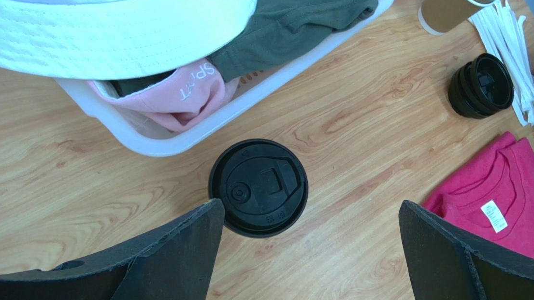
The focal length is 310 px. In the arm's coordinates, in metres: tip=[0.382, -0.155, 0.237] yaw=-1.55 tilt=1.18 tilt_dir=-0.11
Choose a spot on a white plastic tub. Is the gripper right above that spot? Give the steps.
White plastic tub: pixel (144, 136)
Where the gripper would land: (265, 233)
Gap right in the picture ≈ -0.102 m
Gap up in the picture ≈ 0.069 m
Picture right, in the arm's axes = (cos(yaw), sin(yaw)) = (cos(-1.55), sin(-1.55)) = (0.021, -1.000)
Picture up, in the arm's axes = (-sin(yaw), cos(yaw)) = (1.000, 0.021)
Move = gap right × picture right + gap up × picture up = -0.102 × (0.021, -1.000) + 0.069 × (1.000, 0.021) = (0.067, 0.103) m
Target = tip + move = (0.382, -0.155) + (0.067, 0.103) = (0.449, -0.052) m
Distance to move = √(0.067² + 0.103²) = 0.123 m
Lined up (within 0.02 m)? 0.123 ≥ 0.02, so no
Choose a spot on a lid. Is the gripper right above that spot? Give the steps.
Lid: pixel (257, 176)
Where the gripper would land: (265, 233)
Gap right in the picture ≈ -0.011 m
Gap up in the picture ≈ 0.046 m
Picture right, in the arm's axes = (cos(yaw), sin(yaw)) = (cos(-1.55), sin(-1.55)) = (0.021, -1.000)
Picture up, in the arm's axes = (-sin(yaw), cos(yaw)) = (1.000, 0.021)
Move = gap right × picture right + gap up × picture up = -0.011 × (0.021, -1.000) + 0.046 × (1.000, 0.021) = (0.046, 0.012) m
Target = tip + move = (0.382, -0.155) + (0.046, 0.012) = (0.428, -0.143) m
Distance to move = √(0.046² + 0.012²) = 0.048 m
Lined up (within 0.02 m)? 0.048 ≥ 0.02, so no
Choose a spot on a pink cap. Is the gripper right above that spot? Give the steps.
Pink cap: pixel (178, 101)
Where the gripper would land: (265, 233)
Gap right in the picture ≈ -0.080 m
Gap up in the picture ≈ 0.100 m
Picture right, in the arm's axes = (cos(yaw), sin(yaw)) = (cos(-1.55), sin(-1.55)) = (0.021, -1.000)
Picture up, in the arm's axes = (-sin(yaw), cos(yaw)) = (1.000, 0.021)
Move = gap right × picture right + gap up × picture up = -0.080 × (0.021, -1.000) + 0.100 × (1.000, 0.021) = (0.098, 0.082) m
Target = tip + move = (0.382, -0.155) + (0.098, 0.082) = (0.480, -0.073) m
Distance to move = √(0.098² + 0.082²) = 0.128 m
Lined up (within 0.02 m)? 0.128 ≥ 0.02, so no
